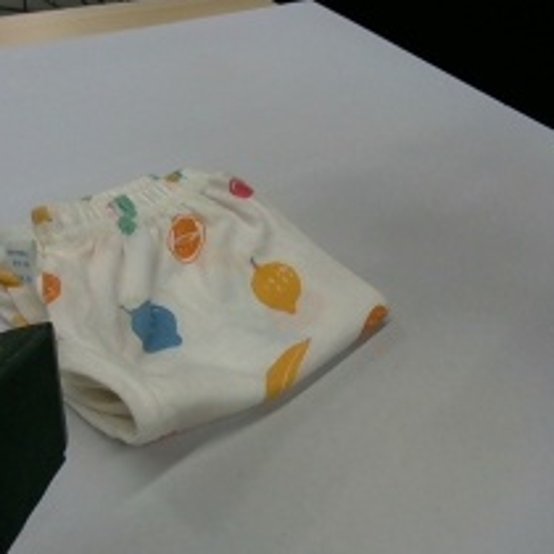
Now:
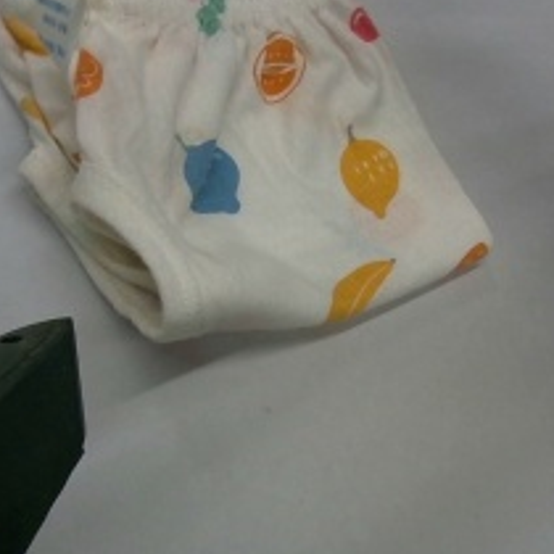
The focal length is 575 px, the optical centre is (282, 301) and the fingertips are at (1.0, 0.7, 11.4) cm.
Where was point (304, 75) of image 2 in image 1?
[206, 235]
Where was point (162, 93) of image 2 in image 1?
[102, 282]
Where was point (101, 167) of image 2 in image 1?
[71, 341]
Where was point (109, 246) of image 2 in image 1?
[92, 393]
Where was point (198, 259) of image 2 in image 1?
[152, 379]
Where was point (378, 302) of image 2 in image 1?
[305, 372]
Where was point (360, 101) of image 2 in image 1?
[253, 239]
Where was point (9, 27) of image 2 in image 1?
out of view
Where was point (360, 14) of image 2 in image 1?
[235, 182]
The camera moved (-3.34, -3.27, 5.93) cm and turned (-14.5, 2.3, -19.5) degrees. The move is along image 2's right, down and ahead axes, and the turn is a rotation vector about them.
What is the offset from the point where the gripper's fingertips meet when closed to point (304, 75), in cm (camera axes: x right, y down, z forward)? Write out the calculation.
In image 1: (206, 235)
Lens distortion: small
With the camera's turn undone = (206, 235) rotated by (14.5, -2.3, 19.5) degrees = (231, 54)
Parallax in x = 231 − 304 = -73 px
Pixels from centre = 231 − 282 = -51 px
Depth = (focal length × move right − pixels from centre × move ahead) ÷ parallax = (575 × (-3.34) − (-51) × 5.93) ÷ (-73) = (-1920.5 − (-302.43)) ÷ (-73) = -1618.07 ÷ (-73) = 22.2 cm
Right of the camera = (x − centre x) × depth ÷ focal length = (304 − 282) × 22.2 ÷ 575 = 0.8 cm
Down from the camera = (y − centre y) × depth ÷ focal length = (75 − 301) × 22.2 ÷ 575 = -8.7 cm
Offset = (right, down, depth) − fingertips = (0.8, -8.7, 22.2) − (1.0, 0.7, 11.4) = (-0.2, -9.4, 10.8) cm
Would closing now pinch that exact spot? no
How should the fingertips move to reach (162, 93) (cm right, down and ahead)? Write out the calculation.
In image 1: (102, 282)
Lens distortion: small
With the camera's turn undone = (102, 282) rotated by (14.5, -2.3, 19.5) degrees = (109, 65)
Parallax in x = 109 − 162 = -53 px
Pixels from centre = 109 − 282 = -173 px
Depth = (focal length × move right − pixels from centre × move ahead) ÷ parallax = (575 × (-3.34) − (-173) × 5.93) ÷ (-53) = (-1920.5 − (-1025.89)) ÷ (-53) = -894.61 ÷ (-53) = 16.9 cm
Right of the camera = (x − centre x) × depth ÷ focal length = (162 − 282) × 16.9 ÷ 575 = -3.5 cm
Down from the camera = (y − centre y) × depth ÷ focal length = (93 − 301) × 16.9 ÷ 575 = -6.1 cm
Offset = (right, down, depth) − fingertips = (-3.5, -6.1, 16.9) − (1.0, 0.7, 11.4) = (-4.5, -6.8, 5.5) cm
Would closing now pinch that exact spot? no
